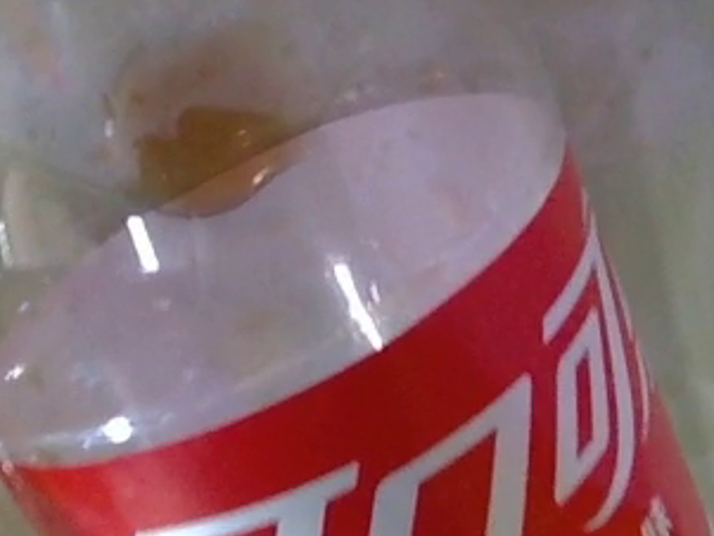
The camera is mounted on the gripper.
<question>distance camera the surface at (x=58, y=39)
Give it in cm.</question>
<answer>10.7</answer>
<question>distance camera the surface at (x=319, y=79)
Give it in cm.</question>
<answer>11.0</answer>
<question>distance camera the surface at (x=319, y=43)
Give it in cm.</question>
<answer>11.0</answer>
